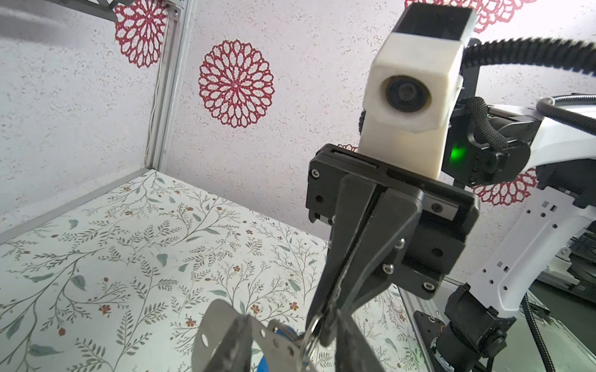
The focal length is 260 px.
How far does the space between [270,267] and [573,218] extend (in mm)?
485

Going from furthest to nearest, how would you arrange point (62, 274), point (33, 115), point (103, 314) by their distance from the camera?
point (33, 115) > point (62, 274) > point (103, 314)

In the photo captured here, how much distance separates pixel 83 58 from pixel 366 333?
0.696 meters

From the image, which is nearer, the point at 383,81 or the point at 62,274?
the point at 383,81

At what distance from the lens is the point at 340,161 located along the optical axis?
0.567ft

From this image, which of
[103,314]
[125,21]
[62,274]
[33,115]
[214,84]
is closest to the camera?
[103,314]

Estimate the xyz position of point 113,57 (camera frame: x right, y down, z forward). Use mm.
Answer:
(-374, -244, 519)

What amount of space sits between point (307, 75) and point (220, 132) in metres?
0.282

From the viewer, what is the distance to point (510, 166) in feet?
0.793

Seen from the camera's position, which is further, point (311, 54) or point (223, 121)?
point (223, 121)

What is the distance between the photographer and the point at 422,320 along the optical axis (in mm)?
581

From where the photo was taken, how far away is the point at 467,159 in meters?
0.233

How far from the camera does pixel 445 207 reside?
0.158 m

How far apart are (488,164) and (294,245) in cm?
48.7

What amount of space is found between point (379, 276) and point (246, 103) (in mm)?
632

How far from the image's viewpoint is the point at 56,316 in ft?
1.079

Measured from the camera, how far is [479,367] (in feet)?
1.707

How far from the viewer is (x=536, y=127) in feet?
0.866

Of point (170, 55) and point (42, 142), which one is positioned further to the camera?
point (170, 55)

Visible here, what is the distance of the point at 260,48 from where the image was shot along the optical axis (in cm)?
66.2

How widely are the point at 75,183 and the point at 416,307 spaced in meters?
0.789

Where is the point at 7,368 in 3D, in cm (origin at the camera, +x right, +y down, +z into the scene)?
(-30.1, 17.7, 27.0)

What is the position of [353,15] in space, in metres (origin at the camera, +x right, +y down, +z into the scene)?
(0.130, -0.380, 0.617)
